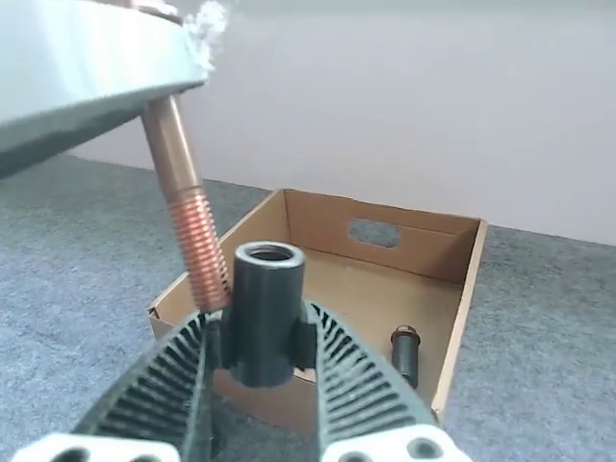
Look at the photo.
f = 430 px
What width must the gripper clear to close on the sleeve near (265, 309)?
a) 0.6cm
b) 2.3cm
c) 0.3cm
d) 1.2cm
b
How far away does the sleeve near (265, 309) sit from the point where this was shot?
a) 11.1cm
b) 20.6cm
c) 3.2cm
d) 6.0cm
a
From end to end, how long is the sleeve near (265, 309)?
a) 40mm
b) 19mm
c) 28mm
a
